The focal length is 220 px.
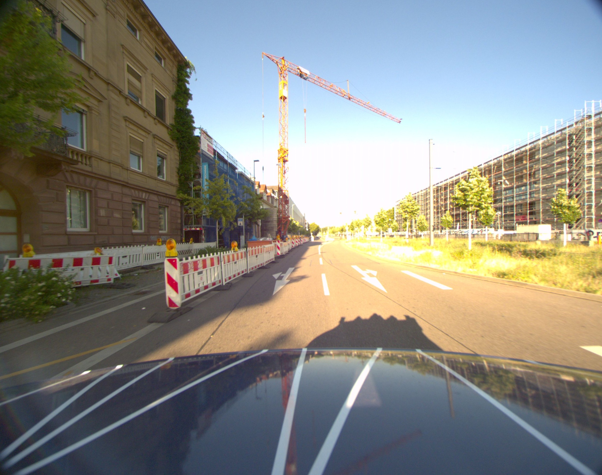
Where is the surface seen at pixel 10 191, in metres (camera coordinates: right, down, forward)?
(-10.22, -1.61, 8.01)

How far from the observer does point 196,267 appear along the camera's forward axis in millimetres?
5572

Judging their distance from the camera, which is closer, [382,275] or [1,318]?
[1,318]

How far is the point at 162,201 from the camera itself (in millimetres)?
14963

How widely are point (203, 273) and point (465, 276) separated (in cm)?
831

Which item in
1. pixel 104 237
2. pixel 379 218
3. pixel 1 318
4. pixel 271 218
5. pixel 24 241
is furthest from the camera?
pixel 379 218

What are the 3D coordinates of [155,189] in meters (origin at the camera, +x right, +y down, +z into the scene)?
(-9.30, -3.05, 14.43)

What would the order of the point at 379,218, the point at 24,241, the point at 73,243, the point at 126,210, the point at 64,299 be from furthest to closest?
the point at 379,218 → the point at 126,210 → the point at 73,243 → the point at 24,241 → the point at 64,299

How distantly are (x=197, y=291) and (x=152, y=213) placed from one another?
36.4 ft

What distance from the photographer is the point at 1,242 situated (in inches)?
313

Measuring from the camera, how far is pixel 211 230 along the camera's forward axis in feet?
60.4

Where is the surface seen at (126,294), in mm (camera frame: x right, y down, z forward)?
(-5451, 1784, 7056)

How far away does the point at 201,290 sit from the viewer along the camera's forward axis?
18.9ft

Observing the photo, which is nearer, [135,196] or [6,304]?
[6,304]

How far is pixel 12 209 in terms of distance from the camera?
323 inches

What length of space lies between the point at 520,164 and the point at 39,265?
229 feet

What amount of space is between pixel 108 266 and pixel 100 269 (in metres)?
0.20

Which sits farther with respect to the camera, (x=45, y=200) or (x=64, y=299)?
(x=45, y=200)

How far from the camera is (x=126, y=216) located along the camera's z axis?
12200mm

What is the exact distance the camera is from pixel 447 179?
245 feet

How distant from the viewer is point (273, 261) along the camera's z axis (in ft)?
41.9

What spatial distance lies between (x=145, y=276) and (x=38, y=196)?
4.54 meters

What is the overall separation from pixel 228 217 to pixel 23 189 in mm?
8475
